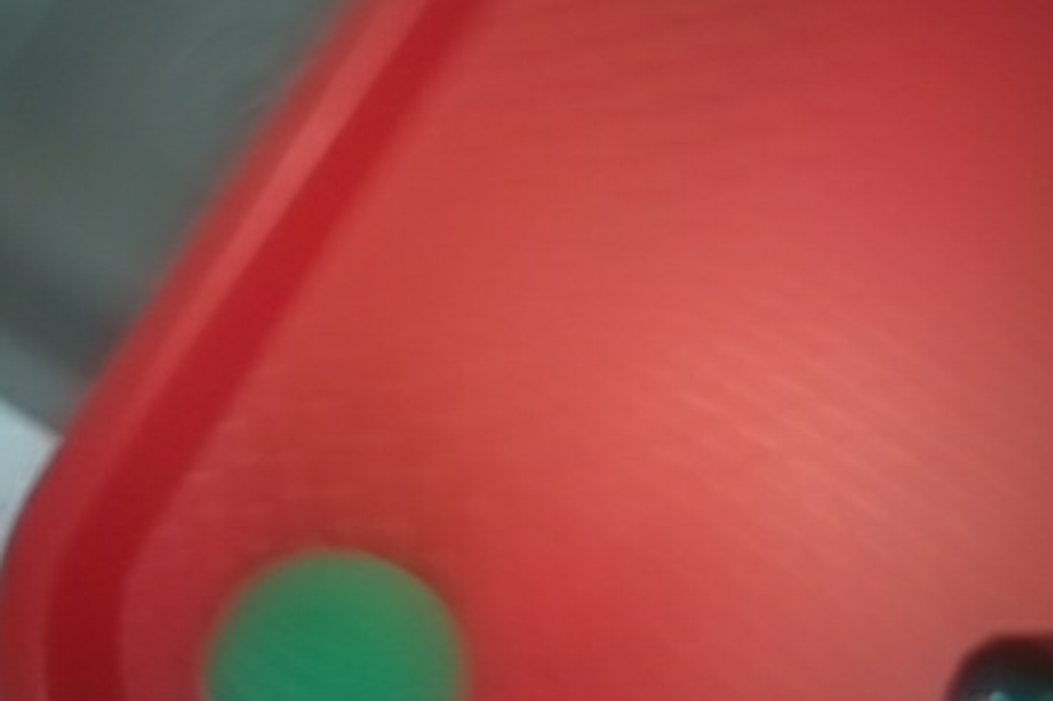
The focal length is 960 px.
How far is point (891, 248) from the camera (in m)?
0.189
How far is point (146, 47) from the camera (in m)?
0.188
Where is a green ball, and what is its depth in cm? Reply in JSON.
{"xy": [335, 653], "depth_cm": 17.8}
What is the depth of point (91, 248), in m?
0.184
